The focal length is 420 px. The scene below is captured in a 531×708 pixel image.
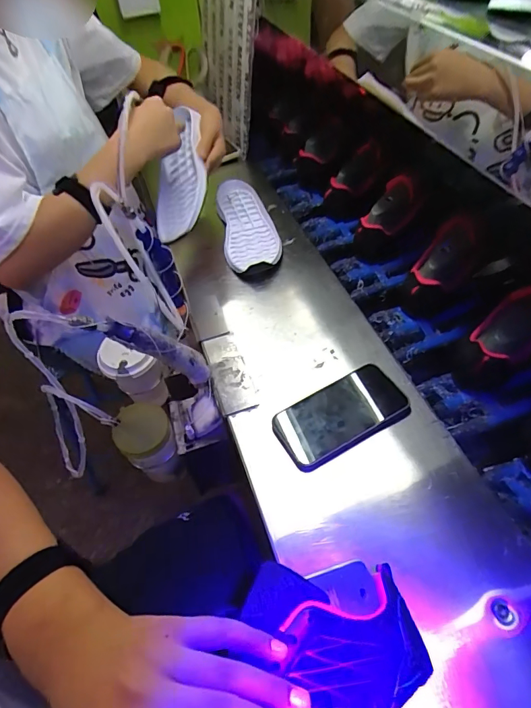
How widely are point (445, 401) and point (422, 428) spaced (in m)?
0.092

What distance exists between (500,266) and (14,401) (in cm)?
169.2

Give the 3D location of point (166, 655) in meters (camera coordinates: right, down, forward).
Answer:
(-0.060, 0.182, 0.254)

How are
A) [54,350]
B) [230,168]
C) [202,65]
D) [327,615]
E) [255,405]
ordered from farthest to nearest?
1. [202,65]
2. [230,168]
3. [54,350]
4. [255,405]
5. [327,615]

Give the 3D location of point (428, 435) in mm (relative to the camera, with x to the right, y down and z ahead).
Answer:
(199, 100, 514)

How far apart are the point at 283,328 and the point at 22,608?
0.453 meters

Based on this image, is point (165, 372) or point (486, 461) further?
point (165, 372)

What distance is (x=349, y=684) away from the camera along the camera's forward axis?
0.896ft

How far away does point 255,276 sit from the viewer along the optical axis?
71.3 cm

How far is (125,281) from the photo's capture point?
0.742 meters

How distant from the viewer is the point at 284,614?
11.49 inches

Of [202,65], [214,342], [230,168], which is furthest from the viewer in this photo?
[202,65]

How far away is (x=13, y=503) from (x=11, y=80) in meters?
0.569

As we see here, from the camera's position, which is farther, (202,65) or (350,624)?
(202,65)

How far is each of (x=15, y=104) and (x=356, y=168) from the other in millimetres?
578

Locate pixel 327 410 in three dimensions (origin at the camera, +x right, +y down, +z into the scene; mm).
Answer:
(78, 71, 525)

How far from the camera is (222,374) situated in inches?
23.18

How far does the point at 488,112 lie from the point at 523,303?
0.600 m

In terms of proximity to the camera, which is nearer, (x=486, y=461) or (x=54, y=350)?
(x=486, y=461)

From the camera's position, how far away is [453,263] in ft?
1.999

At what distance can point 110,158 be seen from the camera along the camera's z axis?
0.621 metres

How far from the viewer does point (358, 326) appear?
0.632m

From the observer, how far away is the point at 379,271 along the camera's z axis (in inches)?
30.46
